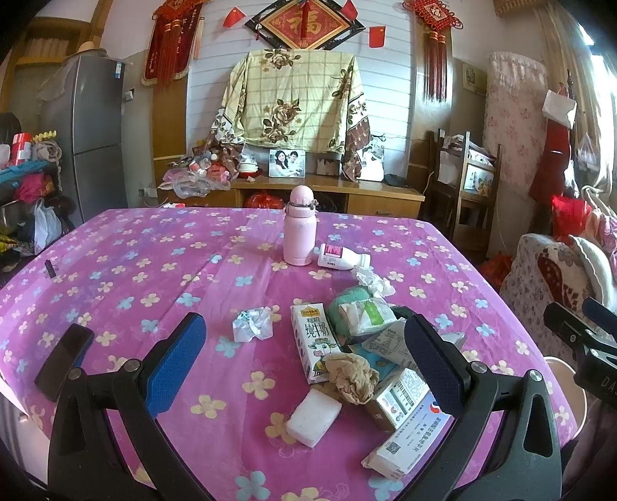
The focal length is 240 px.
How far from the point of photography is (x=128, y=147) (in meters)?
1.530

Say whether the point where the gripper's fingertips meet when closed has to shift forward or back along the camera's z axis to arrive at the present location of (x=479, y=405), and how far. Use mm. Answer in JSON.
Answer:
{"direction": "back", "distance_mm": 85}

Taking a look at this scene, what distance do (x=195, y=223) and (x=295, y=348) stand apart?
563 mm

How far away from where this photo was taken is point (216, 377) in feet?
0.854

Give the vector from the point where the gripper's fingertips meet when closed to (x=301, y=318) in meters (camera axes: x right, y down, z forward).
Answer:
(-0.005, 0.057, 0.190)

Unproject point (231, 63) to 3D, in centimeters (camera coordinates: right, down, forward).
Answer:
(-54.4, -139.8, 128.5)

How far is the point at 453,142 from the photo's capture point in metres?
1.245

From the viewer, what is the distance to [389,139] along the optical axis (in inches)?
62.39

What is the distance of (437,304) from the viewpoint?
41.0 cm

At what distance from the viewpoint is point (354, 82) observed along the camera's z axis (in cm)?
125.5

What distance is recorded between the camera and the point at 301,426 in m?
0.190

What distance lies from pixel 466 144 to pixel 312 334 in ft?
4.978

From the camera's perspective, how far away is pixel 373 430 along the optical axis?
0.674ft

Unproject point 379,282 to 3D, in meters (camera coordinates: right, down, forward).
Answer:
(0.130, 0.054, 0.401)

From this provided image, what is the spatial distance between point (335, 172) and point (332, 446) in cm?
170.1

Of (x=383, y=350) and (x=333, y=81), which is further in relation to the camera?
(x=333, y=81)

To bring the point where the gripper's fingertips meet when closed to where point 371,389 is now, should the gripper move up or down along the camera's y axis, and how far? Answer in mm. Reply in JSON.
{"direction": "down", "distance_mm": 108}

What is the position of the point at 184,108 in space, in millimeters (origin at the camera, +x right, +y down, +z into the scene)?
(-941, -1112, 1423)

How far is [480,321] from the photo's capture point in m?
0.357

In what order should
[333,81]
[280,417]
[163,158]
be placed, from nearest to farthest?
[280,417], [333,81], [163,158]

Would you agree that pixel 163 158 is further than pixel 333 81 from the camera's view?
Yes

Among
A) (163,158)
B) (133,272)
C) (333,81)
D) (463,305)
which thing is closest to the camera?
(463,305)

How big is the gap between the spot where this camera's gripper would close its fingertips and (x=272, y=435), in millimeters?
181

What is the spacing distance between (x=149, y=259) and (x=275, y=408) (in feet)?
1.540

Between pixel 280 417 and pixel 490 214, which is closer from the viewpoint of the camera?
pixel 280 417

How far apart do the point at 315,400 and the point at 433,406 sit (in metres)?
0.144

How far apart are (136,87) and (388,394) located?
2.476m
